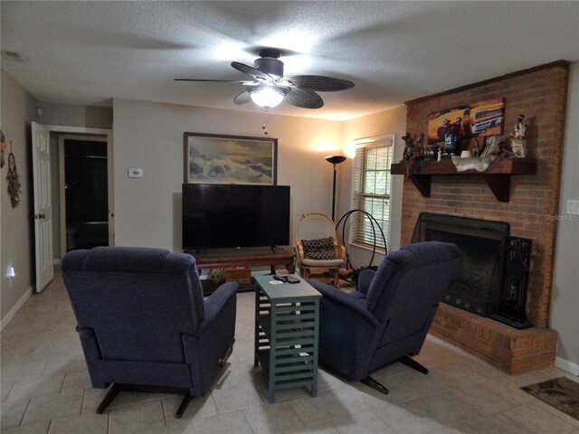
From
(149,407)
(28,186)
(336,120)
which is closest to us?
(149,407)

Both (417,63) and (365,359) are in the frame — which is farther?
(417,63)

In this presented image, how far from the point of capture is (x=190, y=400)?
229cm

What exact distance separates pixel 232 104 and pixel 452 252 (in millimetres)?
3274

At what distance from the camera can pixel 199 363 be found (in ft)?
6.89

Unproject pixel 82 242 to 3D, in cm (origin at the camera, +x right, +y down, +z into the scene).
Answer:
(-376, 47, 672)

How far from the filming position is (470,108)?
3545 mm

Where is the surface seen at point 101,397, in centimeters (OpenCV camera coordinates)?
(-119, 115, 235)

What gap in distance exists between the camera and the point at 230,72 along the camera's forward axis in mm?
3307

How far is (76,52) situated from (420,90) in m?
3.14

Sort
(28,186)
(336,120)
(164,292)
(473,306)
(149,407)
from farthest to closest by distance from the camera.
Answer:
1. (336,120)
2. (28,186)
3. (473,306)
4. (149,407)
5. (164,292)

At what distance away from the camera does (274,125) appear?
5.23 metres

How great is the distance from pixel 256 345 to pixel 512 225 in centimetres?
238

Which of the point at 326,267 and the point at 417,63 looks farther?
the point at 326,267

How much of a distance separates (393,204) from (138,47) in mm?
3284

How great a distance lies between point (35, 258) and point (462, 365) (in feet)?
15.2

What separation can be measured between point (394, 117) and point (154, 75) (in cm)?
281

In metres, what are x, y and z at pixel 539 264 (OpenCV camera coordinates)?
(2.01, 0.38, 2.98)

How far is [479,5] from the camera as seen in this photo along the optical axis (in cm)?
199

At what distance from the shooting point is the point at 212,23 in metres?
2.29

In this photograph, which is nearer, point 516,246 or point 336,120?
point 516,246

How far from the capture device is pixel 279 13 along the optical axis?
6.97ft

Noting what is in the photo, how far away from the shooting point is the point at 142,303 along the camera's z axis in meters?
1.95
